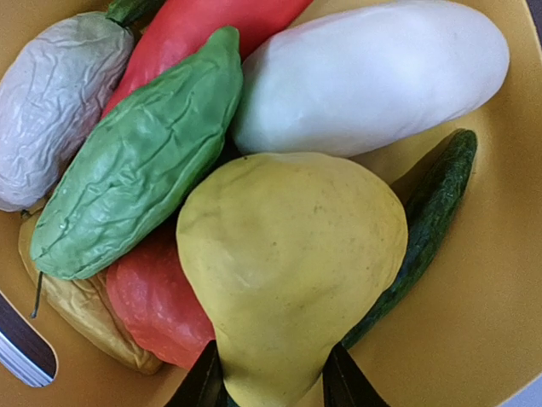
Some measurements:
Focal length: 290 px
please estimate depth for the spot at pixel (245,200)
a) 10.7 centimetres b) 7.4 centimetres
b)

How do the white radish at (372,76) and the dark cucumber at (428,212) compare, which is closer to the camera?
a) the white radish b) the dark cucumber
a)

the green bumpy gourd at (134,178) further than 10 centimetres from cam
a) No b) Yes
a)

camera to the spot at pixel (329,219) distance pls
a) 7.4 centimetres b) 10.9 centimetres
a)

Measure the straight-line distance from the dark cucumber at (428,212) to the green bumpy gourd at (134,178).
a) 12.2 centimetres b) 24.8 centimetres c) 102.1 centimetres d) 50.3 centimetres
a)

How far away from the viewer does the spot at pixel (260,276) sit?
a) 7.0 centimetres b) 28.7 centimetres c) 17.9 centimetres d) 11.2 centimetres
a)

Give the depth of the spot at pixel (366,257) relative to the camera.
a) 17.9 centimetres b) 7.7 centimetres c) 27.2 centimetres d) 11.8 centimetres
b)

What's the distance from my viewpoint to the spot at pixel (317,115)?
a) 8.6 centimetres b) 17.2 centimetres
a)

